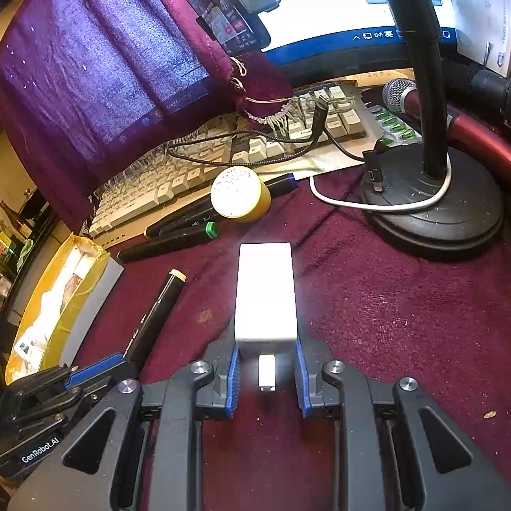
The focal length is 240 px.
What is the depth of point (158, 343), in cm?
16.0
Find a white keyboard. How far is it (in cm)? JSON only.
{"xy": [160, 178], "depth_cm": 28.9}
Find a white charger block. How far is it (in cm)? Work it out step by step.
Location: (265, 322)
Edges: (236, 300), (295, 298)
Size in pixels = √((295 - 236)² + (300 - 298)²) = 59 px
True size ≈ 2.3 cm
Depth = focal length × true size / size in pixels = 240 × 2.3 / 59 = 9.4 cm
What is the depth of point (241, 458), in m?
0.092
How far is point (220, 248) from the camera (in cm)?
19.3
